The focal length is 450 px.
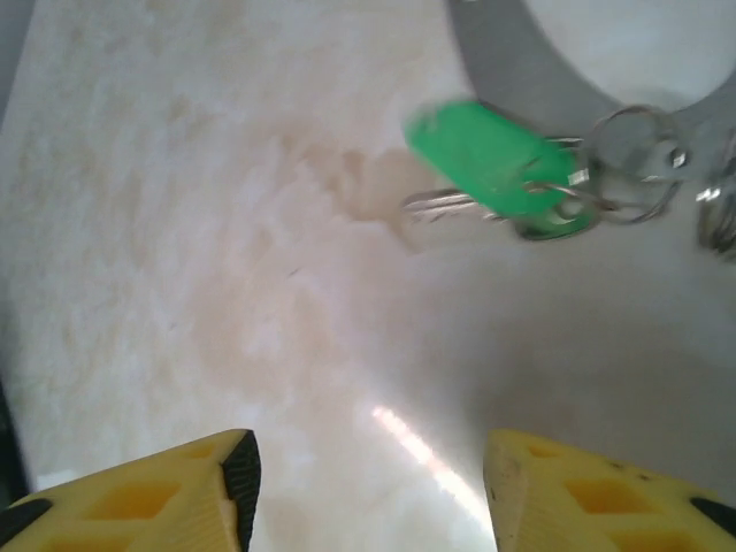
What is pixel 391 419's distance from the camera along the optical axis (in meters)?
0.128

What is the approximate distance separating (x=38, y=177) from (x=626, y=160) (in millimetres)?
431

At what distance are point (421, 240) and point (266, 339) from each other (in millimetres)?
72

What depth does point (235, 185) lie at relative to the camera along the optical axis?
19.0 cm

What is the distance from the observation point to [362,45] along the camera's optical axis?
15.3cm

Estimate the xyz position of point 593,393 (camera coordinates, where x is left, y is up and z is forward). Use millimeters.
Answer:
(-49, -24, 97)

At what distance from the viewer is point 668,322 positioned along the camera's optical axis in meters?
0.090

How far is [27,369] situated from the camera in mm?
329

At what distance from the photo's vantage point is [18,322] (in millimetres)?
356

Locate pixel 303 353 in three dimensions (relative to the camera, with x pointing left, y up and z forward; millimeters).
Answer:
(22, -25, 153)

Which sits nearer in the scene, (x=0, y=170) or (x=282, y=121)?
(x=282, y=121)

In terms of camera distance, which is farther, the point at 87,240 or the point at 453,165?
the point at 87,240

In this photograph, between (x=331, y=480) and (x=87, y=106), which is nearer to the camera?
(x=331, y=480)

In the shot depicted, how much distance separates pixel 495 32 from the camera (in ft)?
0.400

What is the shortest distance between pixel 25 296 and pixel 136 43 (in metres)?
0.216

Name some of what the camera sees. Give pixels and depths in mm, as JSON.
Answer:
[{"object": "key", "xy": [495, 160], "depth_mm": 111}]

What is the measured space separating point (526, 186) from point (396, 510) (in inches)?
3.61

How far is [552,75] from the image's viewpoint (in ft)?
0.364
